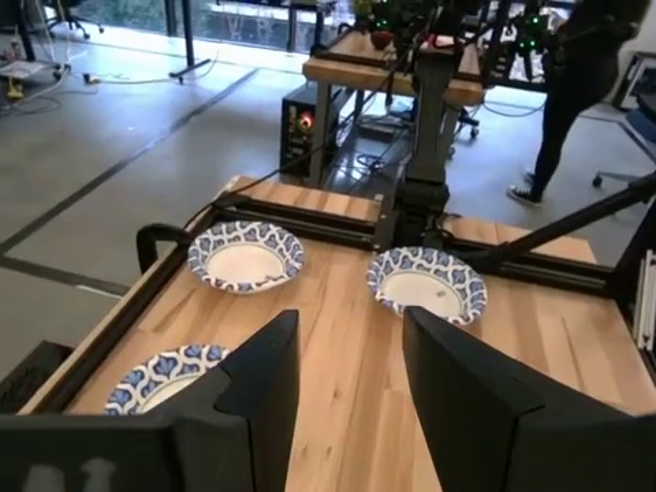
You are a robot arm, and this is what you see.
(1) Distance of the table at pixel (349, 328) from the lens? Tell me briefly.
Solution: Looking through the camera, the table at pixel (349, 328) is about 65.7 cm away.
